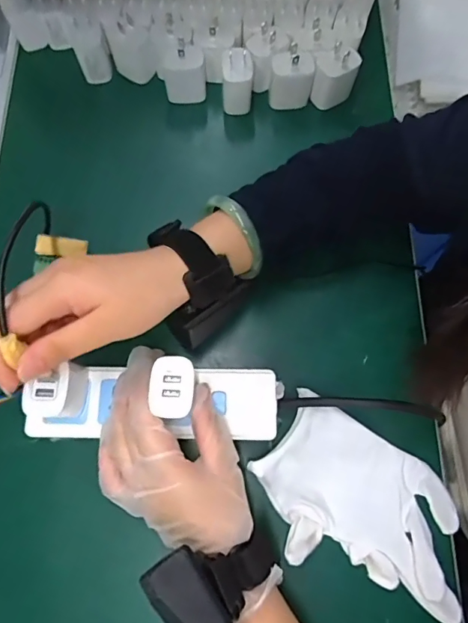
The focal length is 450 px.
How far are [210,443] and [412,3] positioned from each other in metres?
0.695

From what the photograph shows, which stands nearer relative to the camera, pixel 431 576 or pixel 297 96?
pixel 431 576

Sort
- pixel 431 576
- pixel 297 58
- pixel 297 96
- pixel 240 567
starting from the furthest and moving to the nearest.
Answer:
1. pixel 297 96
2. pixel 297 58
3. pixel 431 576
4. pixel 240 567

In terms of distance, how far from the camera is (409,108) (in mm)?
625

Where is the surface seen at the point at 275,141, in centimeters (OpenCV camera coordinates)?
(4.3, -17.8, 46.1)

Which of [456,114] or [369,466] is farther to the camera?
[369,466]

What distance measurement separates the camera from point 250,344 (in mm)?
400

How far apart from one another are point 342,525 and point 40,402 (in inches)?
9.61

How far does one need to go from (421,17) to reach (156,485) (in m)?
0.719

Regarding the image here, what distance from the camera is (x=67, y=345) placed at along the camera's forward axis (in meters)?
0.276

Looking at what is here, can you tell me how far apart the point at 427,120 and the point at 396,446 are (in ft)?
0.850

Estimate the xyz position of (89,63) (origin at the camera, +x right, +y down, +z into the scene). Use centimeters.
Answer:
(-14.2, -24.5, 42.9)

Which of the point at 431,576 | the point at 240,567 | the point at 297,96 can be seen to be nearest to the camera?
the point at 240,567

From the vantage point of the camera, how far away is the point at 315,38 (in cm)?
41.4

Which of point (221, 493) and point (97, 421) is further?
point (97, 421)

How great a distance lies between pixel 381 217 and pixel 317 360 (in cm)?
13.4

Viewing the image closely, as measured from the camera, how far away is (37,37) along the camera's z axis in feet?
1.492

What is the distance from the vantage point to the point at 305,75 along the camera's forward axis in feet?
1.357

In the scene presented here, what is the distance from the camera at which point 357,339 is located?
397 millimetres

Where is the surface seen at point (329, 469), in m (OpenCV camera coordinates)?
(0.077, 0.126, 0.370)

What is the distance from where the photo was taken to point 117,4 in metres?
0.426

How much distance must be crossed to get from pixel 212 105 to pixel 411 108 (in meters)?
0.328

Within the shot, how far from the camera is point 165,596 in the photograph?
273mm
